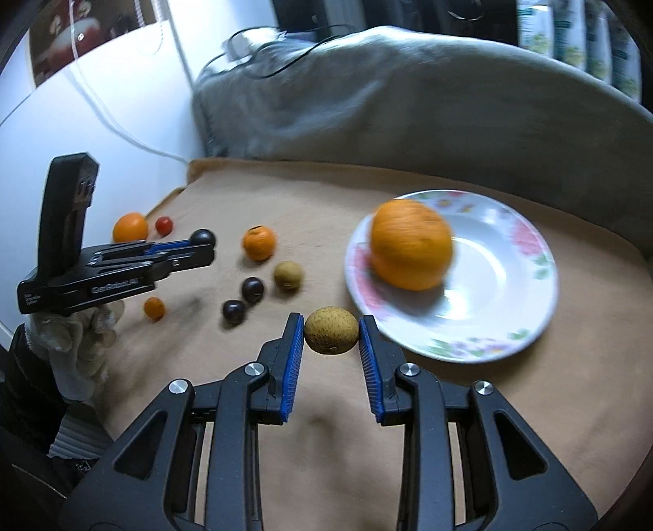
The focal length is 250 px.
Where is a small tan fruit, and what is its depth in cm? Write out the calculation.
Position in the image: (329, 329)
Opposite edges: (331, 306), (331, 354)
Span in the image = 354 - 306 = 48 px
Physical span ≈ 2.3 cm
Depth = focal length * physical span / span in the image = 250 * 2.3 / 48 = 12.0 cm
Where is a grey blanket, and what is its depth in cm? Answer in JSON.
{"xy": [500, 117], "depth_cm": 18.2}
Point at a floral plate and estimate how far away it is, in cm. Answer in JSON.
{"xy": [497, 295], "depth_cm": 17.1}
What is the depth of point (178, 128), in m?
0.404
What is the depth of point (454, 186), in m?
0.263
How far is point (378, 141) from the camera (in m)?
0.274
